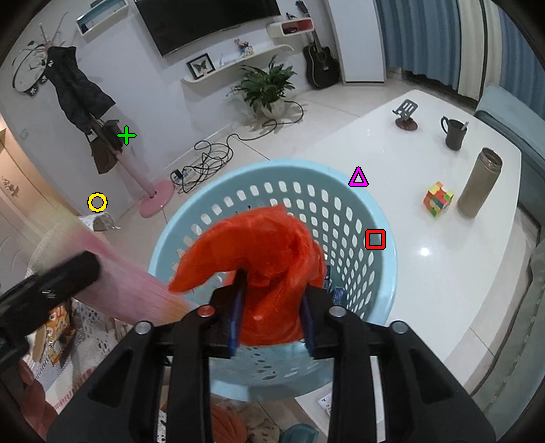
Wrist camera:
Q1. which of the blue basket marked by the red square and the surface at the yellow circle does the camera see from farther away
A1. The surface at the yellow circle

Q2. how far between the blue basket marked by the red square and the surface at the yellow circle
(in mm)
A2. 1987mm

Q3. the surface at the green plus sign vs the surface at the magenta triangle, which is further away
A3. The surface at the green plus sign

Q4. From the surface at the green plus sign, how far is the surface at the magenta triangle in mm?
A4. 1608mm

